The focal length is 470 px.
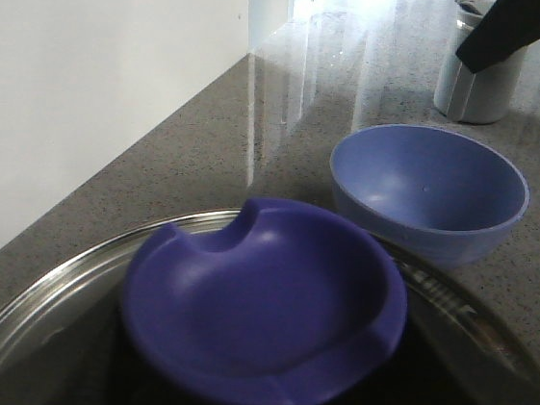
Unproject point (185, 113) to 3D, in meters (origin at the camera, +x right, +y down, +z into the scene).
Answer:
(-0.103, -0.109, 0.568)

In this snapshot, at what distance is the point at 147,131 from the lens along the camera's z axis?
532mm

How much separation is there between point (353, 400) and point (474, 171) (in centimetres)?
35.2

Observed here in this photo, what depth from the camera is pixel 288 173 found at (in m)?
0.479

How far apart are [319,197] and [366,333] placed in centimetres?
35.1

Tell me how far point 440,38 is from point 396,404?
0.821 m

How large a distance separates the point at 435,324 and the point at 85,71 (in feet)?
1.293

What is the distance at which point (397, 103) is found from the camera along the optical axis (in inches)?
24.33

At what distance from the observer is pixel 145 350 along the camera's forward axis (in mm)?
92

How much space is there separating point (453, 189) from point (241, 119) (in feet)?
0.847

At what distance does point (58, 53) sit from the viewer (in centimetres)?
37.7

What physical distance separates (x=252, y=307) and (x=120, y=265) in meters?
0.080

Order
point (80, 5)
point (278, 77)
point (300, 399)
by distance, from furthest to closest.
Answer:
point (278, 77)
point (80, 5)
point (300, 399)

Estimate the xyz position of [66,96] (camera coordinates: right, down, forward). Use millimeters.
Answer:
(-173, -90, 399)

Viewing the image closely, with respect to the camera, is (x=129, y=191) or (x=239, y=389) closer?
(x=239, y=389)

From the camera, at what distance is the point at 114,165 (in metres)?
0.471

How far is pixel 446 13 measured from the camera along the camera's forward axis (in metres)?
0.929

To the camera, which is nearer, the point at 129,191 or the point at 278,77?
the point at 129,191

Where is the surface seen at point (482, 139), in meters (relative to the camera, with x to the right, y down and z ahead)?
(0.244, -0.073, 0.550)

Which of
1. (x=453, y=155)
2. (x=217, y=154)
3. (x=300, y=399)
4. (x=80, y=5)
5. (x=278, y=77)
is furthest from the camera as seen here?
(x=278, y=77)

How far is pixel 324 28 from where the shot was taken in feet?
2.748

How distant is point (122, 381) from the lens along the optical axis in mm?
118

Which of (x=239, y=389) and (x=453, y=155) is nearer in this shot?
(x=239, y=389)
